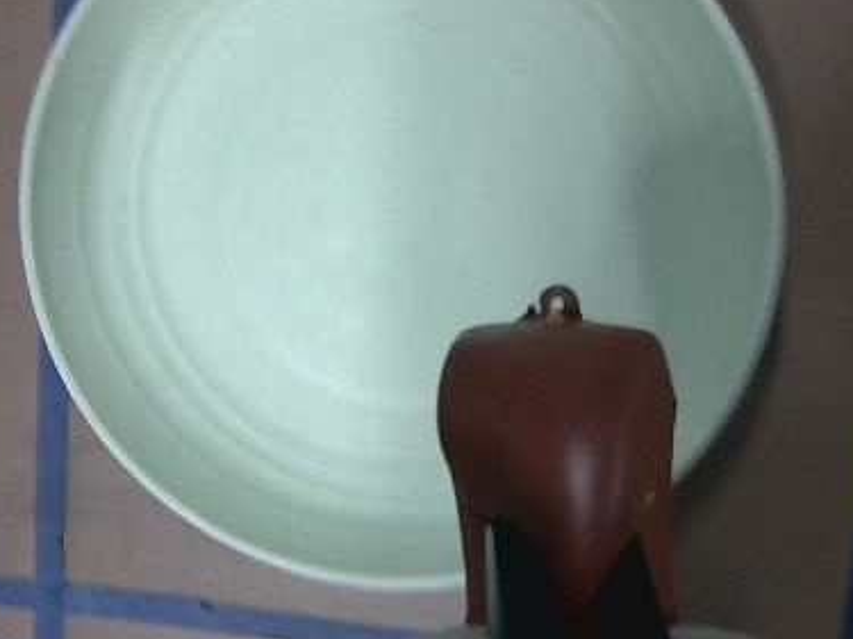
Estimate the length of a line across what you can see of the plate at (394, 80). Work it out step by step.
Real size: about 19.4 cm
Edge pixels: (58, 363), (735, 34)
Size in pixels = sqrt((735 - 58)^2 + (363 - 34)^2) = 753 px
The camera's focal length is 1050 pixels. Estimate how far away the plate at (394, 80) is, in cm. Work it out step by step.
Depth = focal length * real size / size in pixels = 1050 * 19.4 / 753 = 27.1 cm
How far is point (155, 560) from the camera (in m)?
0.31
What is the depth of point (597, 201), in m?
0.28
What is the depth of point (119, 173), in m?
0.29
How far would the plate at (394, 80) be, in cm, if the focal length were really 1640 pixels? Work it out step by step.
Depth = focal length * real size / size in pixels = 1640 * 19.4 / 753 = 42.3 cm
